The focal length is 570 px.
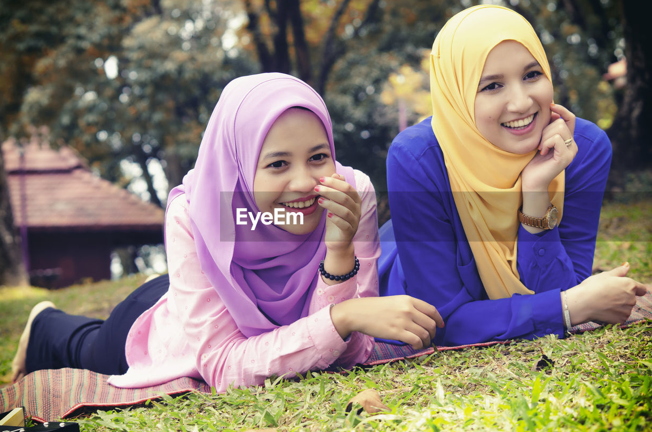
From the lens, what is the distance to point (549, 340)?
7.12 ft

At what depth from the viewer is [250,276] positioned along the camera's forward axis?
90.7 inches

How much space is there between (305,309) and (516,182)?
3.27 ft

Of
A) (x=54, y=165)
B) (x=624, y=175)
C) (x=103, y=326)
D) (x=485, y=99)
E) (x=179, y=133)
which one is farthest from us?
(x=54, y=165)

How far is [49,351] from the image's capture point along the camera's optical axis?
2.99m

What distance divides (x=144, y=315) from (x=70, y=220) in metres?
10.3

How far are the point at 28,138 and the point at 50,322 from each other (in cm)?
1036

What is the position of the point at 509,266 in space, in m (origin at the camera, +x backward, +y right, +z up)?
(-2.39, 0.77, -0.21)

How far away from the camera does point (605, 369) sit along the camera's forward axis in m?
1.82

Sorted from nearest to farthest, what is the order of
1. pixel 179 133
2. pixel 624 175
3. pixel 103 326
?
pixel 103 326 < pixel 624 175 < pixel 179 133

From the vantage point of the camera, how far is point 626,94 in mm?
6730

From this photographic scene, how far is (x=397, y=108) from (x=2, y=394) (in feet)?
32.6

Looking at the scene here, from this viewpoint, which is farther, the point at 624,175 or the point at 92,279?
the point at 92,279

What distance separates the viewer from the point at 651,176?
6641 millimetres

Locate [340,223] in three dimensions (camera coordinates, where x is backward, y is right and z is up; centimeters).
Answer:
(-202, 5, -3)

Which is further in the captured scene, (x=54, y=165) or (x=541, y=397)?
(x=54, y=165)

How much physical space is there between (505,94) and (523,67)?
0.12 m

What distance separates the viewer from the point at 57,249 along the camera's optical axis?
41.0ft

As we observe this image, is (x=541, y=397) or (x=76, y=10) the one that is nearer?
(x=541, y=397)

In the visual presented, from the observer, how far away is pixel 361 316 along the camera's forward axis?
2.07 metres

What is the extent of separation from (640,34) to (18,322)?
7.19m

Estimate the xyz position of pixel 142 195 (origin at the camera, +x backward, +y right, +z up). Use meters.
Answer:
(-16.76, -5.42, 0.60)

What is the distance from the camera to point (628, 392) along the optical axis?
1552 mm
